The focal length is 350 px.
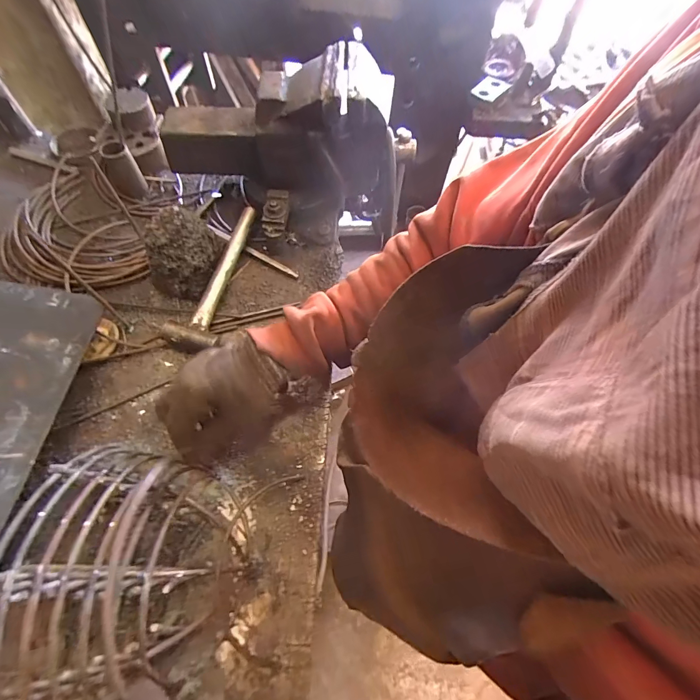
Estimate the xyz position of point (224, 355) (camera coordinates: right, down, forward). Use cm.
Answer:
(-13.2, 0.6, 37.1)

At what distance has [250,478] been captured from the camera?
42.5 centimetres

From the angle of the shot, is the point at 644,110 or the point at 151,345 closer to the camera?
the point at 644,110

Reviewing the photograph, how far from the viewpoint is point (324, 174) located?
55.2cm

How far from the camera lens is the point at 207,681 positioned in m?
0.335

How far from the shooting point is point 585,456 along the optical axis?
0.102m

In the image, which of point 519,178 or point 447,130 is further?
point 447,130

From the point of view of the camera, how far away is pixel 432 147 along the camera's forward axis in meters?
1.201

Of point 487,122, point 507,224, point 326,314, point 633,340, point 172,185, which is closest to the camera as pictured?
point 633,340

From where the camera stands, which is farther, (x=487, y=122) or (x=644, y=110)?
(x=487, y=122)

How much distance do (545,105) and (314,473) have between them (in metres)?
1.142

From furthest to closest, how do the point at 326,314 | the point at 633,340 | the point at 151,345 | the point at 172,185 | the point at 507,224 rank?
the point at 172,185
the point at 151,345
the point at 326,314
the point at 507,224
the point at 633,340

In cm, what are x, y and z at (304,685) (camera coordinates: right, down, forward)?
(-4.3, 31.5, 33.1)

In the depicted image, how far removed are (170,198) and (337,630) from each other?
122.2 centimetres

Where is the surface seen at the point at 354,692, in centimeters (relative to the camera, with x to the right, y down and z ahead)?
(1.1, 96.1, 98.9)

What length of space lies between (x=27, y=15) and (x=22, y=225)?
78.9 cm

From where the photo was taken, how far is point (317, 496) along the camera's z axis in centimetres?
41.5

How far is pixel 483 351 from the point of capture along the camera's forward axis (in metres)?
0.221

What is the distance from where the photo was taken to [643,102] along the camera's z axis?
0.459 ft

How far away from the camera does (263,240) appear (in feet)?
1.922

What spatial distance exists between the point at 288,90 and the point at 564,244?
1.438 feet

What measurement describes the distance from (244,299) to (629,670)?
1.739 feet

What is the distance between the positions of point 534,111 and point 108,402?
122.0 cm
